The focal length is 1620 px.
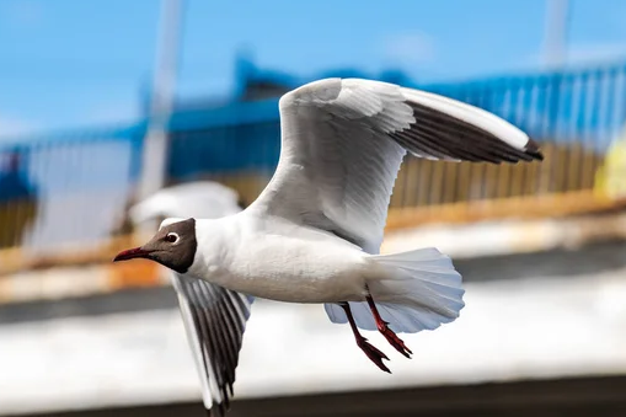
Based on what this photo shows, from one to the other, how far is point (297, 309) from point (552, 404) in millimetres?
2158

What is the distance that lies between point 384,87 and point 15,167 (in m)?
11.0

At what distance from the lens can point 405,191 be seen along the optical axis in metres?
11.8

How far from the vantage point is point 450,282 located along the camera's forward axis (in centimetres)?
378

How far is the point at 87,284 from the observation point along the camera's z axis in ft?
43.0

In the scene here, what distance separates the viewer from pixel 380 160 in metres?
4.09

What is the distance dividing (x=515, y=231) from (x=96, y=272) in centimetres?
390

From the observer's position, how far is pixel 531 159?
330cm

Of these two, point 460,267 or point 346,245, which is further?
point 460,267

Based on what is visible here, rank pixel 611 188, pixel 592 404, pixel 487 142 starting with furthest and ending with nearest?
pixel 592 404, pixel 611 188, pixel 487 142

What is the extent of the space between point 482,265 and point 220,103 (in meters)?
10.1

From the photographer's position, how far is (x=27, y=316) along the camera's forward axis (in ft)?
44.6

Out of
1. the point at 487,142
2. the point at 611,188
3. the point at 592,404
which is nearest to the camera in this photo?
the point at 487,142

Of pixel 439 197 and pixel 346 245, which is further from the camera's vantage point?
pixel 439 197

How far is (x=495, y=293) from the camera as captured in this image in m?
11.0

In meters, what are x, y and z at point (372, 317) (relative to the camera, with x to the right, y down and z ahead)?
(0.14, 0.26, 3.90)

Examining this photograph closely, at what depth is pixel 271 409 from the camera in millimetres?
13494

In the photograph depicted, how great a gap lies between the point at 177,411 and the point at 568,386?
3764 millimetres

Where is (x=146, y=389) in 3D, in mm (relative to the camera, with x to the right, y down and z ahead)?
(-1317, 1434, 12841)

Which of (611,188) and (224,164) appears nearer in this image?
(611,188)

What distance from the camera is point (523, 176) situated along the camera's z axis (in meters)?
11.0

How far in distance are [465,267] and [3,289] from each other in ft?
14.7

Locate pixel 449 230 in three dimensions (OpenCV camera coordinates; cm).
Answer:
(93, 15, 1104)
